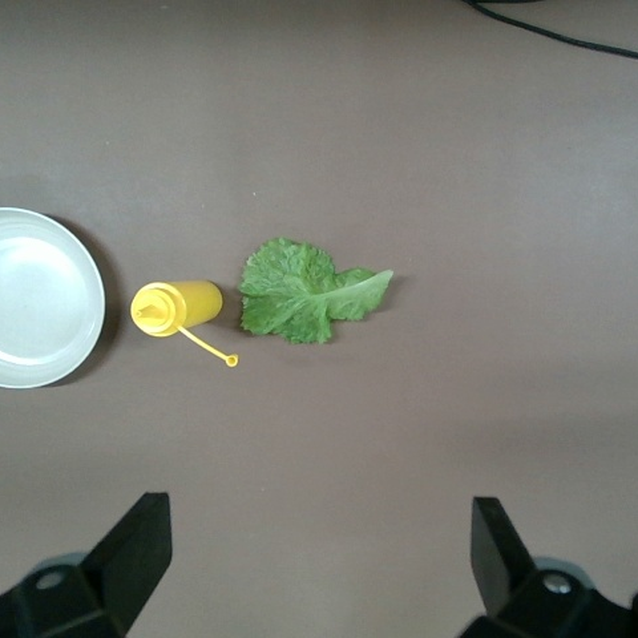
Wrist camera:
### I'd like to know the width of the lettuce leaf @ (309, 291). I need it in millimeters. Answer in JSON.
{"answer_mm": 150}

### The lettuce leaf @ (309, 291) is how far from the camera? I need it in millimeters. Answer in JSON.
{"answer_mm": 564}

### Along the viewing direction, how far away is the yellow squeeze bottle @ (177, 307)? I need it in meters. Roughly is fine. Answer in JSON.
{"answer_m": 0.44}

